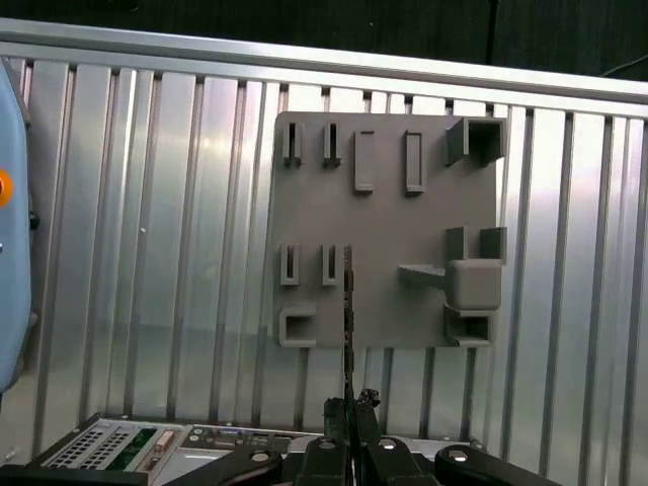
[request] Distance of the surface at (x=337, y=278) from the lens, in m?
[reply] Approx. 0.346m.
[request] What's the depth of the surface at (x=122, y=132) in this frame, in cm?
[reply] Approx. 37.0cm.
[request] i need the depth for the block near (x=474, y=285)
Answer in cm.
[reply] Approx. 23.3cm.
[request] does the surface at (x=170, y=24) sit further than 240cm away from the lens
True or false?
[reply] False.
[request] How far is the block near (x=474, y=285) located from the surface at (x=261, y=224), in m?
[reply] Approx. 0.207m.
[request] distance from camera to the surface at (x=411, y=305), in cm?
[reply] Approx. 37.2cm.
